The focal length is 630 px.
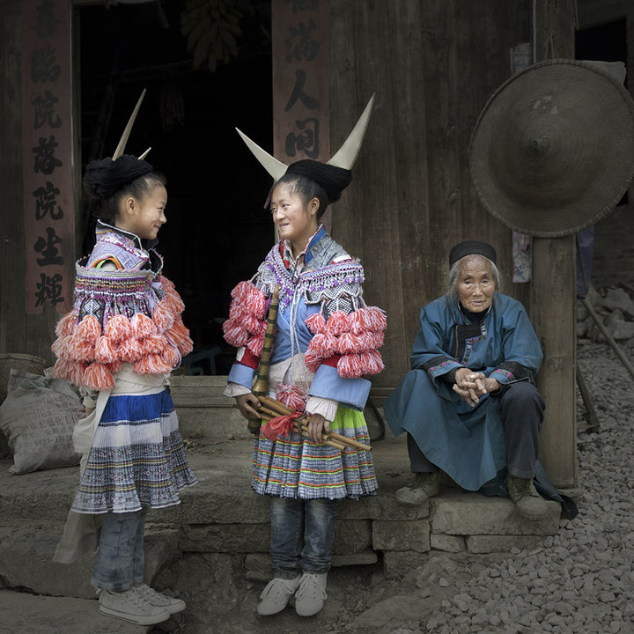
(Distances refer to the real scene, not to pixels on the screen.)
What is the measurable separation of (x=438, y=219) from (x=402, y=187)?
33 cm

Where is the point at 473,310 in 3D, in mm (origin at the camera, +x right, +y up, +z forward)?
(793, 34, 3215)

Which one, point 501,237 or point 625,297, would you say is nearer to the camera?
point 501,237

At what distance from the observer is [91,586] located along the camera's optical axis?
2.95 metres

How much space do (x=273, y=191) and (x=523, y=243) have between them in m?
1.78

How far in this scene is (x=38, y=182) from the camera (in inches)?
191

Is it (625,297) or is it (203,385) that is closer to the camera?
(203,385)

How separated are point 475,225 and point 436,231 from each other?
0.26 metres

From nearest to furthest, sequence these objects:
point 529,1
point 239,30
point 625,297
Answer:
point 529,1 < point 239,30 < point 625,297

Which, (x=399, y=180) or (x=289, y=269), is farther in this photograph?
(x=399, y=180)

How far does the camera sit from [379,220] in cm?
439

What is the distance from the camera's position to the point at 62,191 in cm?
481

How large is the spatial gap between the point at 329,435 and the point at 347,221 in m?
2.02

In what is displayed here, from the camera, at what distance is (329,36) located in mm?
4336

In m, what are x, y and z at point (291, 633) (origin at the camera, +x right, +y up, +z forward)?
(-0.12, -1.47, 2.95)

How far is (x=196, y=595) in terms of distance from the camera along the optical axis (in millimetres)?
3248

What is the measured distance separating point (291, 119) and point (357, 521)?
2.67 m

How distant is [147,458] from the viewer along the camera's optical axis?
2635 millimetres

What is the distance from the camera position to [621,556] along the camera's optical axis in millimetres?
2963

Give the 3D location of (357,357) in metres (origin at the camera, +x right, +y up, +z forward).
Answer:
(0.17, -0.17, 2.69)

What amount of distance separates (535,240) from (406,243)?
3.57ft

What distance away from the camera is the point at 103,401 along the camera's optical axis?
2.58 metres

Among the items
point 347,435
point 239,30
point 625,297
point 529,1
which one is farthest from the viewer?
point 625,297
